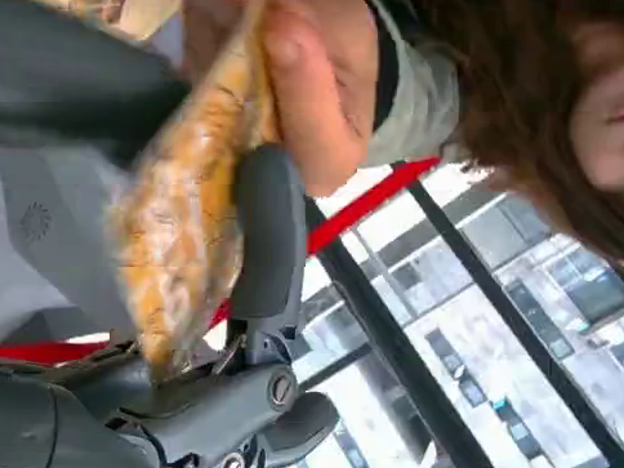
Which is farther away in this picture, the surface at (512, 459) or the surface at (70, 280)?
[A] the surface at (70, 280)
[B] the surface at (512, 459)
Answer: [B] the surface at (512, 459)
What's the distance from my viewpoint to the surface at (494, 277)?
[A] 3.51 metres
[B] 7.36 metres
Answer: [A] 3.51 metres
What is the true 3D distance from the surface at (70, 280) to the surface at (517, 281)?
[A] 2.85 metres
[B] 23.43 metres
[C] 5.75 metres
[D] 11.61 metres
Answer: [A] 2.85 metres
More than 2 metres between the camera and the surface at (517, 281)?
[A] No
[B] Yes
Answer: [B] Yes
